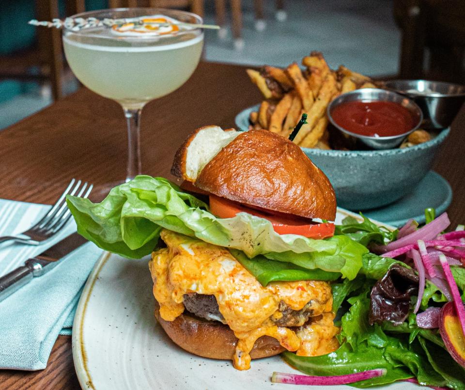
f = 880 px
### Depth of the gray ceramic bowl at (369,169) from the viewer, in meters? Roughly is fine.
About 0.63 m.

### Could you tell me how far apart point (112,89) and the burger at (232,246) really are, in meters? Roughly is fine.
About 0.23 m.

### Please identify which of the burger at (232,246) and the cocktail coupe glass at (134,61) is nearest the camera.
The burger.

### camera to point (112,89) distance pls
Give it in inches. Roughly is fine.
About 27 in.

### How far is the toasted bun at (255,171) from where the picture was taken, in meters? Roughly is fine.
About 0.51 m.

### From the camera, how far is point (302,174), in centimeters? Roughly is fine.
About 51 cm.

